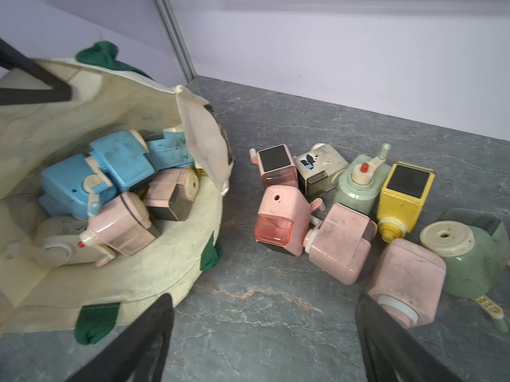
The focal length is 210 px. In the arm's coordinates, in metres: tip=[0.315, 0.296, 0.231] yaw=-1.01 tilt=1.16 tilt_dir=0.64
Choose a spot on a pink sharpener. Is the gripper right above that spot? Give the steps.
Pink sharpener: pixel (407, 275)
Where the gripper would land: (290, 352)
Gap right in the image: about 0.125 m
Gap up in the image: about 0.055 m
Image right, in the arm's axes = (cos(yaw), sin(yaw)) = (cos(-1.01), sin(-1.01)) = (0.532, -0.847)
Image up, in the arm's axes = (-sin(yaw), cos(yaw)) = (0.847, 0.532)
Move = gap right * image right + gap up * image up = 0.125 * (0.532, -0.847) + 0.055 * (0.847, 0.532) = (0.113, -0.077) m
Target = tip + move = (0.315, 0.296) + (0.113, -0.077) = (0.428, 0.219) m
Length of the move = sqrt(0.113^2 + (-0.077)^2) = 0.137 m
Lined up (within 0.02 m)? 0.137 >= 0.02, so no
